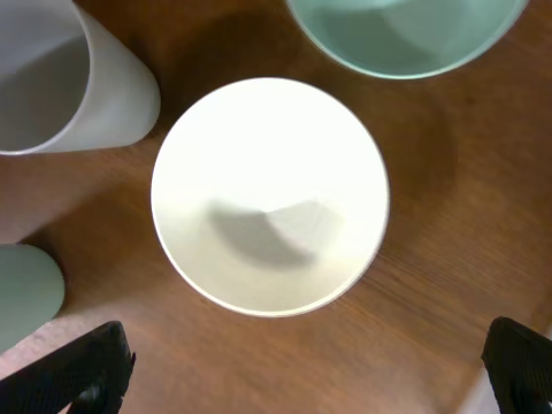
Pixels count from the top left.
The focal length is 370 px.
**A hand reaching in from which edge of the photo is more likely to knock the mint green bowl at column 396, row 39, left or right?
(A) left
(B) right**
B

**Does a leftward nudge carry the mint green bowl at column 396, row 39 away from the centre or toward the centre of the image?
(A) away from the centre
(B) toward the centre**
B

